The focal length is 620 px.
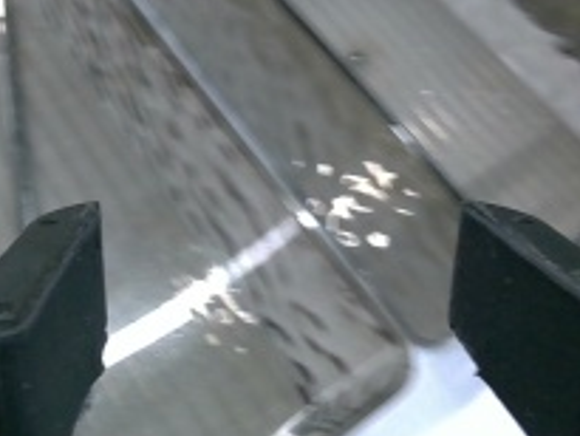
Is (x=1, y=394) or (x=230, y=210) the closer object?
(x=1, y=394)

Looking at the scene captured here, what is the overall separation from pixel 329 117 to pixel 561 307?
0.491ft

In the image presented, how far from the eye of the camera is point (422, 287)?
0.738ft

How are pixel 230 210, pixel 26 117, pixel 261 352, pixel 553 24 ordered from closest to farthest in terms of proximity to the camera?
1. pixel 230 210
2. pixel 261 352
3. pixel 26 117
4. pixel 553 24

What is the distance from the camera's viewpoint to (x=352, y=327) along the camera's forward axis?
17.9 cm

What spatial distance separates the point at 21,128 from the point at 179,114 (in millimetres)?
86

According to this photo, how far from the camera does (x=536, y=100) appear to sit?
32.7cm

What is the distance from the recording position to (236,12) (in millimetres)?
235

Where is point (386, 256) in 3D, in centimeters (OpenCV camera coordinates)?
(3.5, 1.4, 23.4)

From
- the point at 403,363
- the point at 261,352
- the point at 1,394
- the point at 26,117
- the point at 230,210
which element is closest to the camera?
the point at 1,394

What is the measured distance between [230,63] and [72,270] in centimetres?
18.9

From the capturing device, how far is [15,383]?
6.5 centimetres

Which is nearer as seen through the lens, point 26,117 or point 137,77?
point 137,77

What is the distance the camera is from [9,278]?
0.07 meters

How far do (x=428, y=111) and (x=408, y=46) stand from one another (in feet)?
0.14

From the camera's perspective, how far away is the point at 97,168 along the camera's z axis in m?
0.25

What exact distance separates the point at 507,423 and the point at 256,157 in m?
0.15

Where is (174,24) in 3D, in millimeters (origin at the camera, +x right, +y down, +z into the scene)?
(-54, -90, 278)

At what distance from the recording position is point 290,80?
0.23m

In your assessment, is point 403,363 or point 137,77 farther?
point 137,77

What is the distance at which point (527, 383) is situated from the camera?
8.6 cm

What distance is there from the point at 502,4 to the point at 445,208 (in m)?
0.17

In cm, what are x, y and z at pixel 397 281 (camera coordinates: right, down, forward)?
(4.0, 2.4, 23.7)
